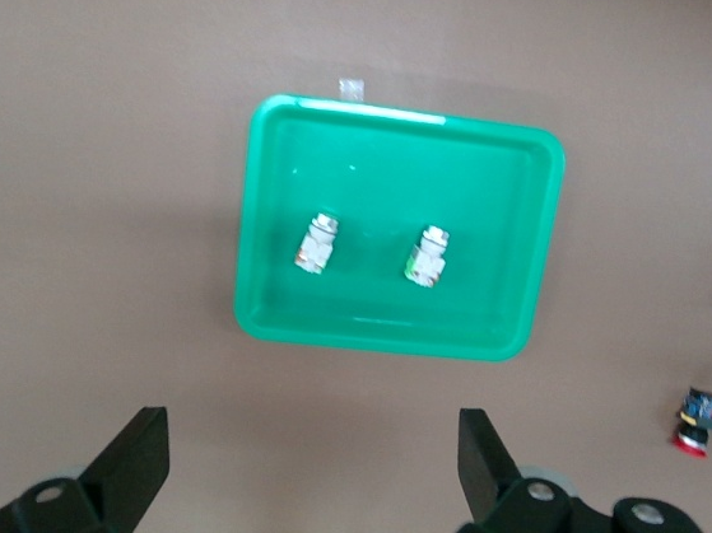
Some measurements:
<question>Side of the green tray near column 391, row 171 with respect to the end effector: left or right?</question>
<answer>right</answer>
<question>By how much should the gripper move forward to bring its tips level with the green tray (mm)? Just the number.</question>
<answer>389</answer>
